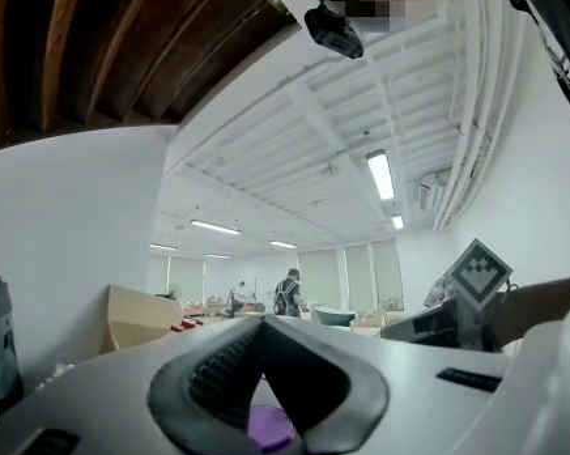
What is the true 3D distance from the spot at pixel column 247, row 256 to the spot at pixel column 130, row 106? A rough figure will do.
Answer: About 516 centimeters.
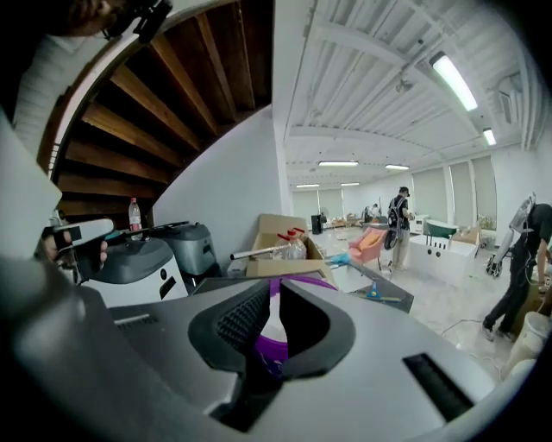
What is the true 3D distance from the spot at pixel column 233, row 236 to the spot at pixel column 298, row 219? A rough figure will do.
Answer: About 80 centimeters.
